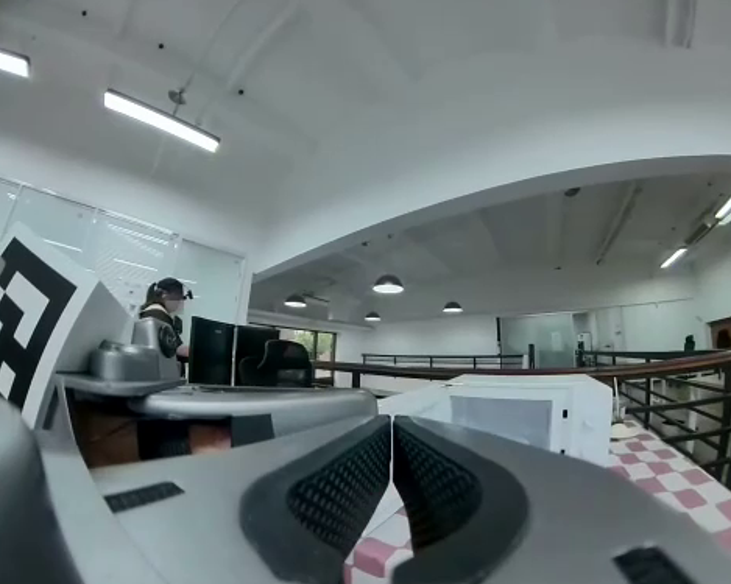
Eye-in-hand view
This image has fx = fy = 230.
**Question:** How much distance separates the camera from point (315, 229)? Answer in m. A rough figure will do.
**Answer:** Around 2.62 m

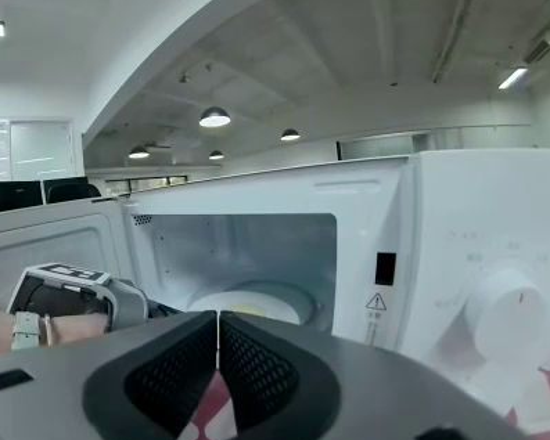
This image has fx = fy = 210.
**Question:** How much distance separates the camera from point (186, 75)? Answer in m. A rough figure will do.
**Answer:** Around 3.13 m

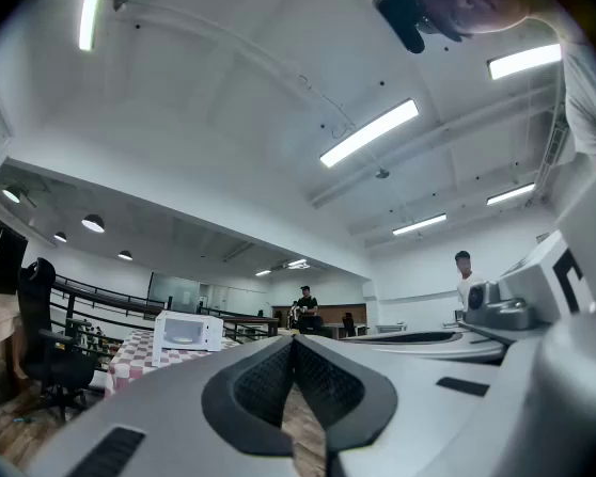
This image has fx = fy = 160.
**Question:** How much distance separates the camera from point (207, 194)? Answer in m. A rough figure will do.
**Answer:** Around 2.06 m

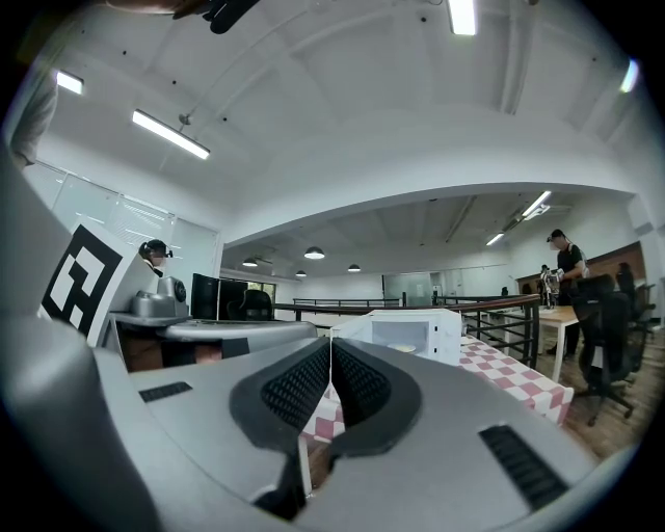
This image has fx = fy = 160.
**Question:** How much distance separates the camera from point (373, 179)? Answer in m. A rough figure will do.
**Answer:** Around 1.72 m

